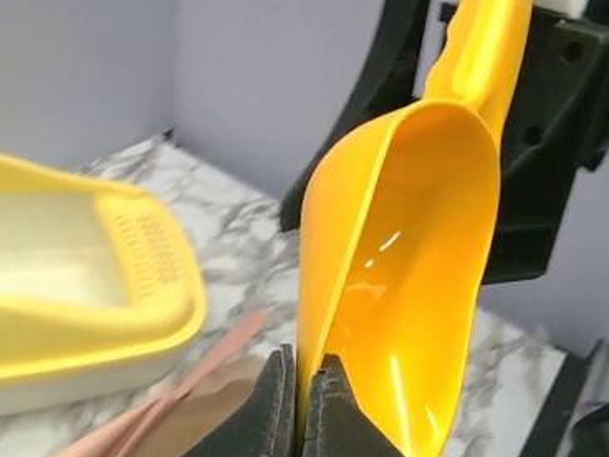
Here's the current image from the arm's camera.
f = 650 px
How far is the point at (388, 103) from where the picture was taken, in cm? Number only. 30
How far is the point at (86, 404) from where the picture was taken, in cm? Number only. 62
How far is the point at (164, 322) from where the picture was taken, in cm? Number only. 60
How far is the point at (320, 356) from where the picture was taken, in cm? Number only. 13
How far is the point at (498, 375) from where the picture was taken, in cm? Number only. 76
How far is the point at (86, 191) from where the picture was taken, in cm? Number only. 75
